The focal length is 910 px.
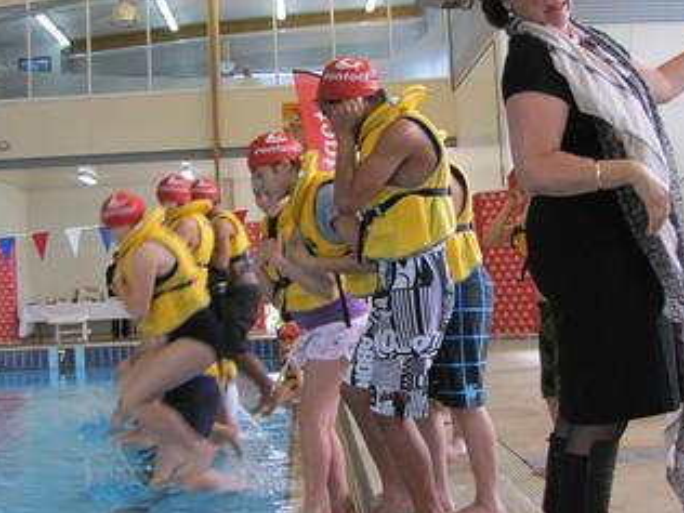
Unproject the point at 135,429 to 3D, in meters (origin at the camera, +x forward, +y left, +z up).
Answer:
(6.09, 1.39, -1.16)

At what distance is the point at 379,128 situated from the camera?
268 centimetres

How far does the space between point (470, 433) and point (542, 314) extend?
0.99 metres

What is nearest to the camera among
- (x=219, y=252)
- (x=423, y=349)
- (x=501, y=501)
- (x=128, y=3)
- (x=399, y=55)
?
(x=423, y=349)

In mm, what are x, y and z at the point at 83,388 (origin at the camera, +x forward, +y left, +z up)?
(10228, 2917, -1488)

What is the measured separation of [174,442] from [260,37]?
1318 centimetres

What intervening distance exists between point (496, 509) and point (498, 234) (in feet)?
5.00

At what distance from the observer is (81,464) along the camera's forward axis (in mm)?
5582

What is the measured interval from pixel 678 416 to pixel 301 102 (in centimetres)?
818

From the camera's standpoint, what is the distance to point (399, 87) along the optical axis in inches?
648

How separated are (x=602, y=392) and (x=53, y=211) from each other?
18.1 meters

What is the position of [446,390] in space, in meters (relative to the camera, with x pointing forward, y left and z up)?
(2.85, -0.33, -0.42)

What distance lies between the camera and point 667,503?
10.6 ft

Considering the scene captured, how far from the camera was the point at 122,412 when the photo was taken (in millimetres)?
4662

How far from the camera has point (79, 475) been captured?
5.25 meters

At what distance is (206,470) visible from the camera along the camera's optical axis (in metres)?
4.77

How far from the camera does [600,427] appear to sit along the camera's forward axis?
196cm

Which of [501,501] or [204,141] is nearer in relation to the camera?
[501,501]

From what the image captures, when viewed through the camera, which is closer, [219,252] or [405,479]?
[405,479]

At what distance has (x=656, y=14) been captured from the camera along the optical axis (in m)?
11.6

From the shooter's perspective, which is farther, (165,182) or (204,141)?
(204,141)

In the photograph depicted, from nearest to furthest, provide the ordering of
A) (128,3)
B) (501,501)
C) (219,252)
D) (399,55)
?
1. (501,501)
2. (219,252)
3. (128,3)
4. (399,55)

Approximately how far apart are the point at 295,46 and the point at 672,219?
15420 mm
